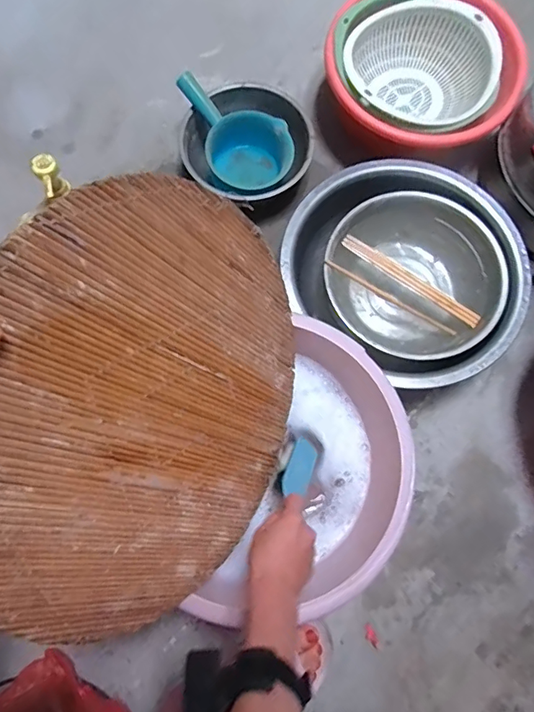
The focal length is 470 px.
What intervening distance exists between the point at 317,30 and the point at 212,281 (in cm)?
73.4

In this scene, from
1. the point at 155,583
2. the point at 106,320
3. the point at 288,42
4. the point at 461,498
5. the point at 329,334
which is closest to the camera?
the point at 106,320

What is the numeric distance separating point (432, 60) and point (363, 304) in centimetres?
47.5

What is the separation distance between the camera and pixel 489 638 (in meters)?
0.667

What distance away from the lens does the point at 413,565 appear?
27.14 inches

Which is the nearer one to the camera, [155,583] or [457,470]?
[155,583]

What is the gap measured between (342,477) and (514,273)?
1.263 ft

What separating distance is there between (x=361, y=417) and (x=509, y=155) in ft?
1.641

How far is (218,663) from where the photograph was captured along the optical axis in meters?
0.396

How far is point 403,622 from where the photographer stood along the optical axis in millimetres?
667

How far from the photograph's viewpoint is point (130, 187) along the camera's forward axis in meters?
0.375

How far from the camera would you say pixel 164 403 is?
1.461 ft

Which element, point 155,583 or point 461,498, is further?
point 461,498

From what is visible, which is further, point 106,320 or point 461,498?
point 461,498

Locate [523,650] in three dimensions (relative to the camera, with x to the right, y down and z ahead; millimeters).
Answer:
(355, 408, 666)

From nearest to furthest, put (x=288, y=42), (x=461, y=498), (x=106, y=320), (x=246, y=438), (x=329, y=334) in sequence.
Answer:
(x=106, y=320)
(x=246, y=438)
(x=329, y=334)
(x=461, y=498)
(x=288, y=42)

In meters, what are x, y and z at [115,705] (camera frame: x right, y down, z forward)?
(-0.197, 0.455, 0.600)

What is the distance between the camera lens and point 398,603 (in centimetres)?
66.5

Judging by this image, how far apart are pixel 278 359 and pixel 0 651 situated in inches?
22.43

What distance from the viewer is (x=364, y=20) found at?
2.633ft

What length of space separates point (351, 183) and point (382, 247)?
4.64 inches

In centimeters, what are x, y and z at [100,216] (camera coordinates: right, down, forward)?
(-12.8, -10.7, 36.0)

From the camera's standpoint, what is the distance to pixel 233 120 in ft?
2.519
